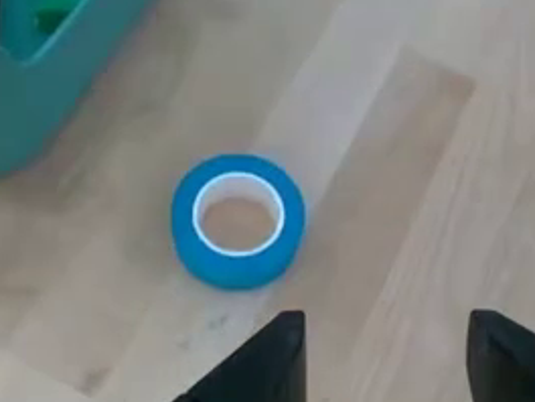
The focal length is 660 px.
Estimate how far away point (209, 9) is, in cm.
37.8
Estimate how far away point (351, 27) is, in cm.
38.7
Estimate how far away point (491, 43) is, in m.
0.398
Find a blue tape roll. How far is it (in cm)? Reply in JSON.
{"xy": [230, 177], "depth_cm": 31.4}
